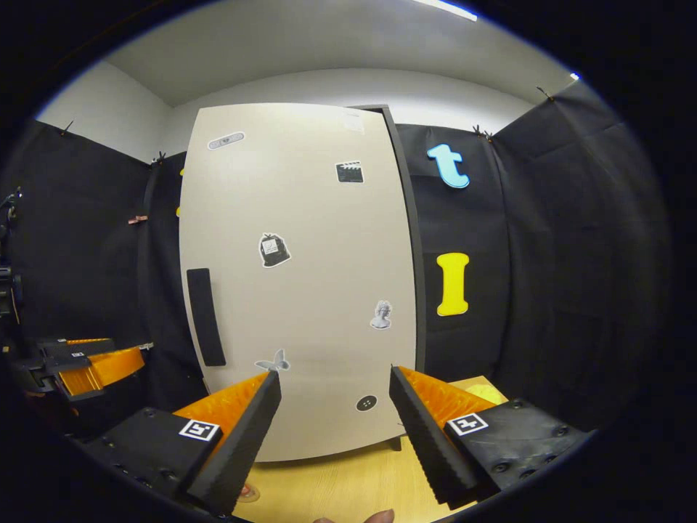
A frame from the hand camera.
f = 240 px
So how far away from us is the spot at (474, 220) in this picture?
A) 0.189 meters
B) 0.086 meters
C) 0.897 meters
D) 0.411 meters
C
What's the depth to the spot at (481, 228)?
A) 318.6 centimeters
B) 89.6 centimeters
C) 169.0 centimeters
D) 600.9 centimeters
B
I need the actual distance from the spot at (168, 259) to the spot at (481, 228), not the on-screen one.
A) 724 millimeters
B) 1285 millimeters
B
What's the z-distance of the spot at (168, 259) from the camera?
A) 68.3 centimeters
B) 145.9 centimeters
A
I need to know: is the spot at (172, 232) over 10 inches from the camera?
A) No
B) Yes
B
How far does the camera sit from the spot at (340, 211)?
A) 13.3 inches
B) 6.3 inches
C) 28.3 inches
A
